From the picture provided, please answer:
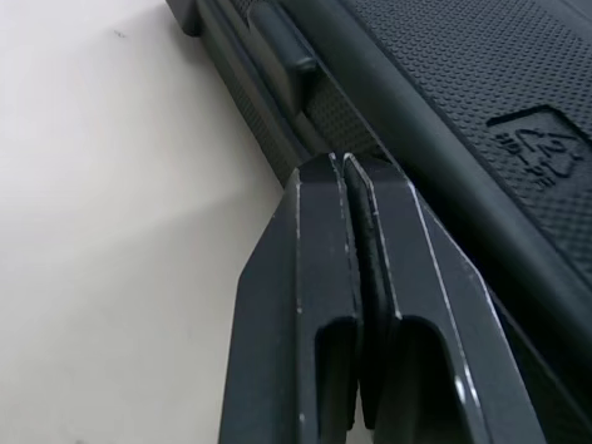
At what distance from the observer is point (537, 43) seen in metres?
0.112

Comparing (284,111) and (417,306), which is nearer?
(417,306)

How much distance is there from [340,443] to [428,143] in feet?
0.172

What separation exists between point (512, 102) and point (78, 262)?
114 mm

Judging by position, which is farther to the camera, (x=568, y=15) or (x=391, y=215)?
(x=568, y=15)

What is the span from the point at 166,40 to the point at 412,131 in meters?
0.156

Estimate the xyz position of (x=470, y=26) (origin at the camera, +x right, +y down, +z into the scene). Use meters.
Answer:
(0.042, -0.047, 0.113)

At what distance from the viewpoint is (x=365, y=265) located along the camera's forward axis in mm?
66

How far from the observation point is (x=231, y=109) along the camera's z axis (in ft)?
0.621

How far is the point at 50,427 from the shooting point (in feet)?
0.356

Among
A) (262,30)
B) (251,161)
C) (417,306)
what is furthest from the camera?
(251,161)

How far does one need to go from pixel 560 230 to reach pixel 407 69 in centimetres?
4.5

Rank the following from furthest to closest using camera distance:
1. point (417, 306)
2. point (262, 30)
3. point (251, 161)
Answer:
point (251, 161) → point (262, 30) → point (417, 306)

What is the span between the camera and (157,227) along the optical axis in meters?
0.145

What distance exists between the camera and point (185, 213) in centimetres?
15.0

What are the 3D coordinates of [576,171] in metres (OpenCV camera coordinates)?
(0.051, -0.009, 0.087)

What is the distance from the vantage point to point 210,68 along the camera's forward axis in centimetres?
20.5

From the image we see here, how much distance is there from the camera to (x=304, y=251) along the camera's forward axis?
64 millimetres

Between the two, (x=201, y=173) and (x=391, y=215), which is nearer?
(x=391, y=215)

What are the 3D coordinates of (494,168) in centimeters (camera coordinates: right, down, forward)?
(3.5, -0.9, 8.4)

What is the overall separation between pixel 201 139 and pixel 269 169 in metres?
0.027

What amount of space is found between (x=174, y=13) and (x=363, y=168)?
0.161 m

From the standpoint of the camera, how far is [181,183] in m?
0.158
